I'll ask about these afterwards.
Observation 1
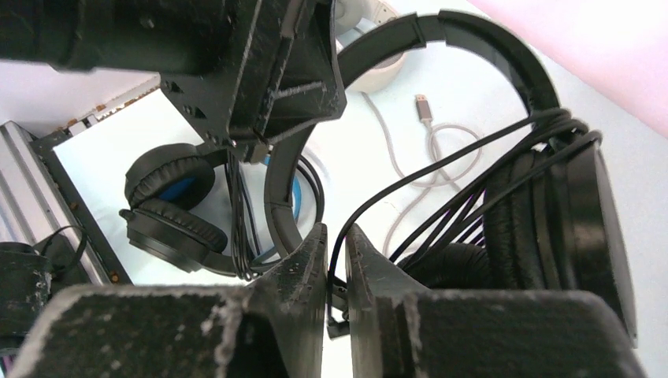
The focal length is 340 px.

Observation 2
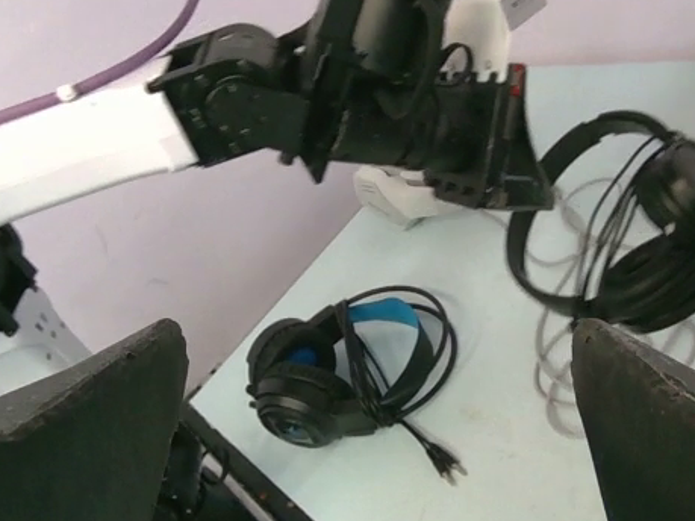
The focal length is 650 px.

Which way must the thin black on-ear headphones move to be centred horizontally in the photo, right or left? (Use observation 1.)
left
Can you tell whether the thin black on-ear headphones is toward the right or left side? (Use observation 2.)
right
